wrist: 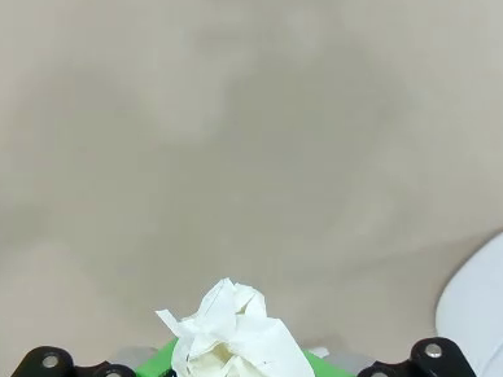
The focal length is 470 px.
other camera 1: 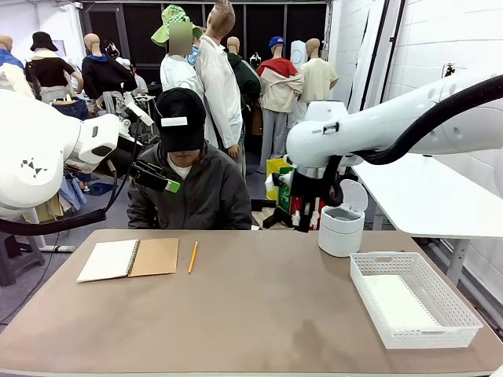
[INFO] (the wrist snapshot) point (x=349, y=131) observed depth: 12.1 inches
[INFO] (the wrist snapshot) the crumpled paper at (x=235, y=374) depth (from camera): 4.2 inches
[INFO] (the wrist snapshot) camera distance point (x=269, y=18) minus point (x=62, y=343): -2.8 inches
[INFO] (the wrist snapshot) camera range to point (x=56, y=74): 11.4 inches
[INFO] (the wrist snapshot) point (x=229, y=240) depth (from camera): 13.0 inches
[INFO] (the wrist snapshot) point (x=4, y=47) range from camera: 11.1 inches
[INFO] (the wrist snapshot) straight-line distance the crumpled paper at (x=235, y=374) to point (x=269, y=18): 9.2 inches
